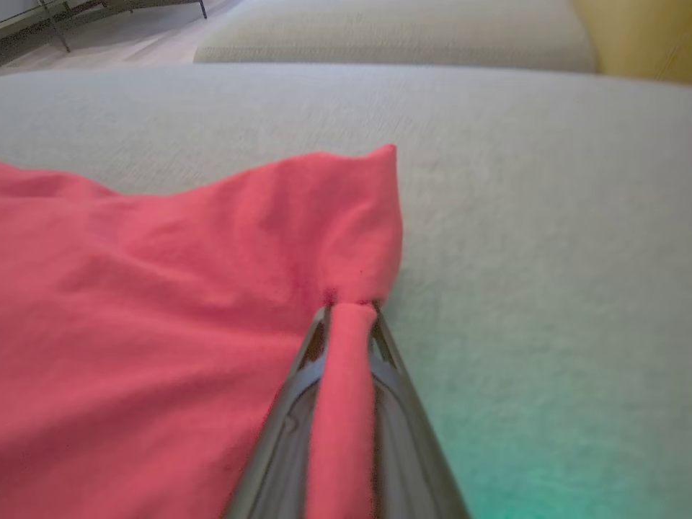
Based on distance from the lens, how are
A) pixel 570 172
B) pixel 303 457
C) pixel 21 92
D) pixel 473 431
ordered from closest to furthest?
pixel 303 457
pixel 473 431
pixel 570 172
pixel 21 92

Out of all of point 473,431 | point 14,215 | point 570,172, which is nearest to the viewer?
point 473,431

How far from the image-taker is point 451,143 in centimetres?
18.4

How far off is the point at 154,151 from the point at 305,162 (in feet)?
0.455

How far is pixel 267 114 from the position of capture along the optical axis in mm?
224

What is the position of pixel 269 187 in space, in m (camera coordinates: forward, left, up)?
(0.107, 0.023, 0.021)

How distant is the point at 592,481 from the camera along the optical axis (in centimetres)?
8.2

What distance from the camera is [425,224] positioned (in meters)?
0.143

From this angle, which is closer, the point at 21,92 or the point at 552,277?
the point at 552,277

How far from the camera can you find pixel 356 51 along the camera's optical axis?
466mm

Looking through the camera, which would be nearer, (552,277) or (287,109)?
(552,277)

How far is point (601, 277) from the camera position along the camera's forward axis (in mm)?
120

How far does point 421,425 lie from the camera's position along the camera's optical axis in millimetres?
61

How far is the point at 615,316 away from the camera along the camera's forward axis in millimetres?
110

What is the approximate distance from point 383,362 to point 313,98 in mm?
209

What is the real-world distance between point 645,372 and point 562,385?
0.083ft

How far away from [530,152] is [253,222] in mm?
141

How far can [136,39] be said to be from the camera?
1827mm

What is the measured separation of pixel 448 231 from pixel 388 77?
0.173 metres

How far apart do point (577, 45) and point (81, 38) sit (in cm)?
245.5

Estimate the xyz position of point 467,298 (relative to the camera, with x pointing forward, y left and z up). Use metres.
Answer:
(0.118, -0.041, -0.013)

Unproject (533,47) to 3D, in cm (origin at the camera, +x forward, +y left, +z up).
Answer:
(43.5, -22.2, 25.1)

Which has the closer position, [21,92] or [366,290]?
[366,290]
